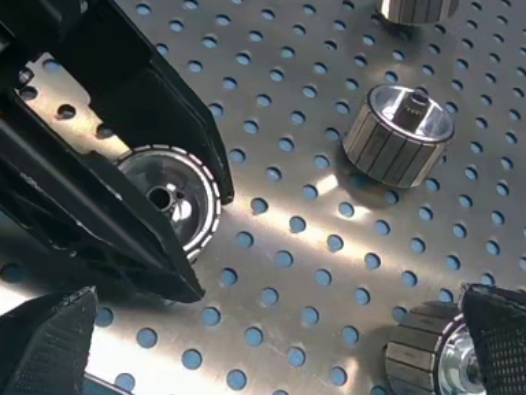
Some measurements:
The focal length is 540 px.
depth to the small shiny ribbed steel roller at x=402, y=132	0.194 meters
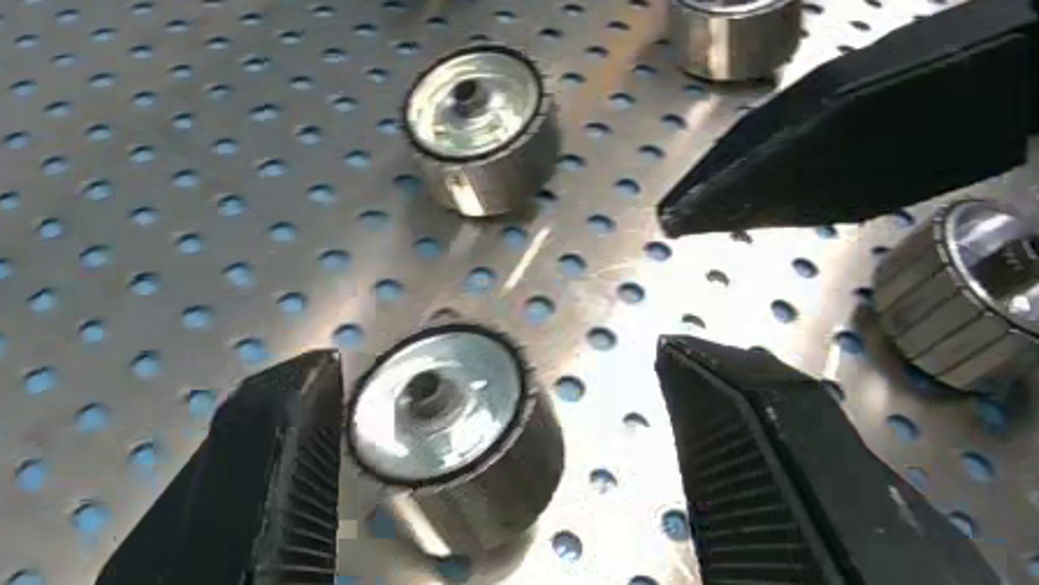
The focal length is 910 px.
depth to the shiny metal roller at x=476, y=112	0.216 meters
